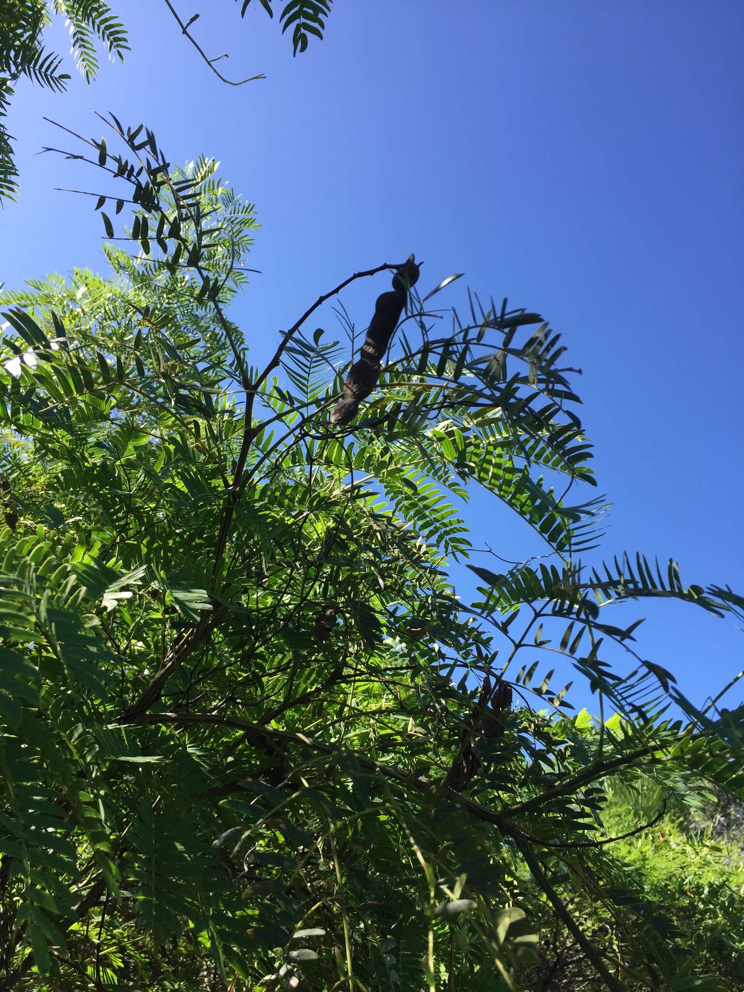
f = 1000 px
1. How long is the brown pod on branch at x=376, y=344?
a: 0.348 metres
b: 0.113 metres
c: 0.239 metres
d: 0.164 metres
b
2. Give me the range from the camera to the brown pod on branch at x=376, y=344.
a: 0.352 metres
b: 0.200 metres
c: 0.620 metres
c
3. The branch at x=253, y=393 — depth?
a: 1.309 metres
b: 0.628 metres
b
